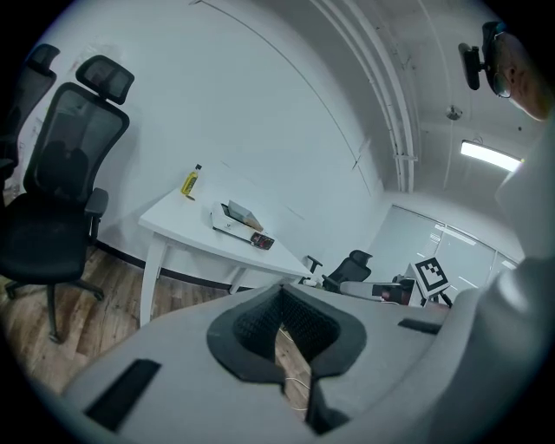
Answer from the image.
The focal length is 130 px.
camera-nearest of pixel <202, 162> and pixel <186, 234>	pixel <186, 234>
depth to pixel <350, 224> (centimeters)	199
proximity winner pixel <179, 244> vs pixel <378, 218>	pixel <179, 244>
